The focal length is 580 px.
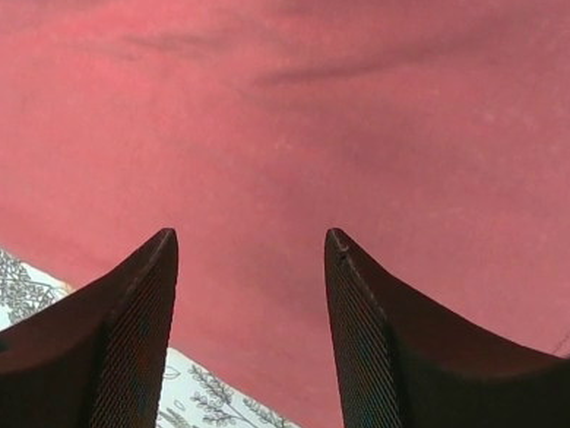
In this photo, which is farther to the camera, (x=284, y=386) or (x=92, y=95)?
(x=284, y=386)

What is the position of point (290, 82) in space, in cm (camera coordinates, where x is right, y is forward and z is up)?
(0.2, 21.1, 4.9)

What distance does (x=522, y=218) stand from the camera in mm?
204

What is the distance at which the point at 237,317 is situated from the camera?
0.262m

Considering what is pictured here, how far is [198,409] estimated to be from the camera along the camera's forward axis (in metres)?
0.293

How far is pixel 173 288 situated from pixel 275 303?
0.389ft

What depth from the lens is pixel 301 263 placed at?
240 millimetres

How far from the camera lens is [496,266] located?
21.4 centimetres

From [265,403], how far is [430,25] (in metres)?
0.184

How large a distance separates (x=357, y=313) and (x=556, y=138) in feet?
0.407

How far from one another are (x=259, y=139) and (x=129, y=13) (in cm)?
7.2

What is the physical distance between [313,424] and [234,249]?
91 mm

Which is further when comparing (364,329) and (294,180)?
(294,180)

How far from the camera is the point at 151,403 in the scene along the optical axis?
11.3 centimetres

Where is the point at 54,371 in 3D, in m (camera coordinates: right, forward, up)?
(-0.024, 0.061, -0.017)

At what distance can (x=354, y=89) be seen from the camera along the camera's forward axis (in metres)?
0.204

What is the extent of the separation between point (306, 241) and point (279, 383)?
2.95 inches

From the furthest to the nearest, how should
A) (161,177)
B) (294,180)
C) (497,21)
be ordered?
(161,177) > (294,180) > (497,21)

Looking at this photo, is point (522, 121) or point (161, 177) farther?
point (161, 177)

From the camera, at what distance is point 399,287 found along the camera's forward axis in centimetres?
10.5

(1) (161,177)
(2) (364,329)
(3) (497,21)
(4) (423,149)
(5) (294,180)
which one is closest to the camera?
(2) (364,329)

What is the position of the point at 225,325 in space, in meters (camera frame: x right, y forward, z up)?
(-0.027, 0.266, -0.050)

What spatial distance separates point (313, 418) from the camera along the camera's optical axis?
0.270 metres
